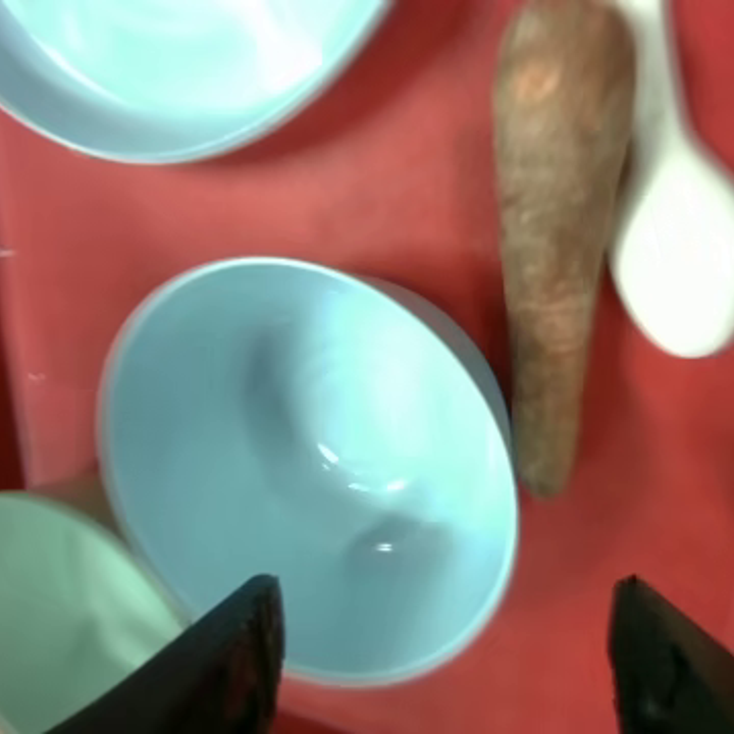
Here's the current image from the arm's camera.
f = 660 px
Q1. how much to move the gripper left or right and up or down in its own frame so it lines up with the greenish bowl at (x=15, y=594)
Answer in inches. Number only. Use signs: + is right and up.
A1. (-6, -4)

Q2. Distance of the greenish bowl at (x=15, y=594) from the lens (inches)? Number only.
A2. 9

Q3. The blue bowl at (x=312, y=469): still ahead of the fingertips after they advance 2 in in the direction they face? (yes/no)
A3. Yes.

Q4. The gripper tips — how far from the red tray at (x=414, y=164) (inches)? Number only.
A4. 5

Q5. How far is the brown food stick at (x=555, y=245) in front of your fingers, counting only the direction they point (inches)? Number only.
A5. 3

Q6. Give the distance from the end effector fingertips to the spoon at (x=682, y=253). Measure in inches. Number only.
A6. 4

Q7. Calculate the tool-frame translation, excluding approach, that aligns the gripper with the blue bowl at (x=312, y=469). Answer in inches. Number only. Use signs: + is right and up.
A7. (-2, -2)

